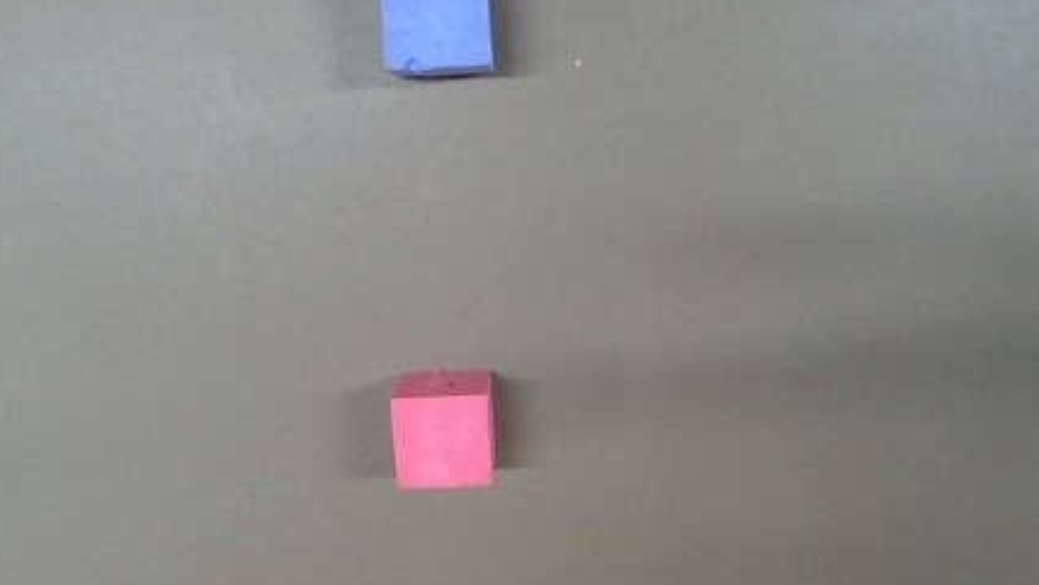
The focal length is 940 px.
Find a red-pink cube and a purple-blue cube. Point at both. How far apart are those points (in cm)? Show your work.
Red-pink cube: at (443, 428), depth ≈ 57.9 cm
Purple-blue cube: at (438, 13), depth ≈ 53.1 cm
Offset across the image ≈ 23.9 cm
Depth offset = 57.9 − 53.1 = 4.8 cm
Distance = √(offset across the image² + depth offset²) = √(23.9² + 4.8²) = 24.4 cm
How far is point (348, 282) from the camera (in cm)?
62.2
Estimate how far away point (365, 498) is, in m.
0.652
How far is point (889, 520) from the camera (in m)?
0.650
